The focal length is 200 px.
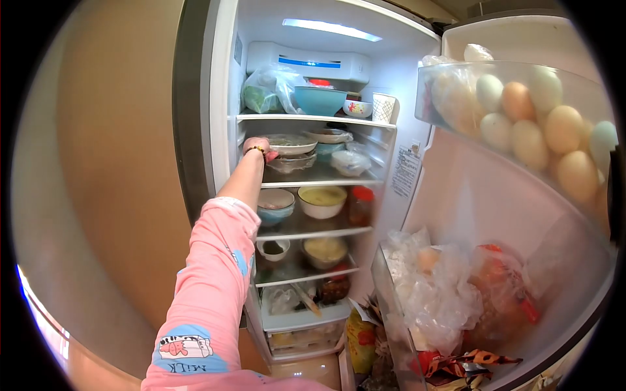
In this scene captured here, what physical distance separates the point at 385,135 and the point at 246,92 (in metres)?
0.43

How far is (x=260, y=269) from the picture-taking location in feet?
3.32

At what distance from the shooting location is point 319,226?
0.99 m

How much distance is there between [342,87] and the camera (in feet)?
2.60

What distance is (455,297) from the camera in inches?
8.87

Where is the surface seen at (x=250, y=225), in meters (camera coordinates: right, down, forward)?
(-0.107, 0.046, 0.309)

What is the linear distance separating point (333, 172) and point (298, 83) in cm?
37.7

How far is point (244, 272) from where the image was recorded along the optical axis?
265mm

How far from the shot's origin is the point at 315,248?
904mm

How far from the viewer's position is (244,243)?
0.29 meters

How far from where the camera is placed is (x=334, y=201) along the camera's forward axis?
0.71 m

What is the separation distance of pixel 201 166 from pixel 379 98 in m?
0.48

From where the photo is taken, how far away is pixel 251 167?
0.37 m

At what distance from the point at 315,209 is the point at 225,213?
1.402 feet

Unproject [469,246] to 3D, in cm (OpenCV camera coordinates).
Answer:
(27.6, 8.9, 27.9)

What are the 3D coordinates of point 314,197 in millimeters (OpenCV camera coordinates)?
(-10, 1, 737)

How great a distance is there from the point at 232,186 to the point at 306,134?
0.37 meters

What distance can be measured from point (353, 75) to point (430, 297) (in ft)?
2.26
